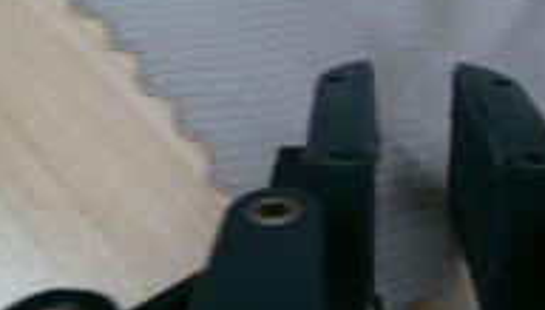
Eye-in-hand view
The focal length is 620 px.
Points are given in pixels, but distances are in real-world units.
The distance from the spot at pixel (149,288) to the spot at pixel (529,172) is 7.5cm.
The distance from the camera to the spot at pixel (78,103) minus the distance to the spot at pixel (350,83) comes out to 4.6cm.
The spot at pixel (398,174) sits 10.2cm from the camera.
The camera's distance to the spot at pixel (529,172) comes out to 7.0cm.
In camera coordinates, the spot at pixel (288,100) has a depth of 11.5cm.
Along the camera's viewing axis, the spot at pixel (435,46) is 11.3cm out.
The camera's distance to the spot at pixel (149,288) comes out to 11.9cm.
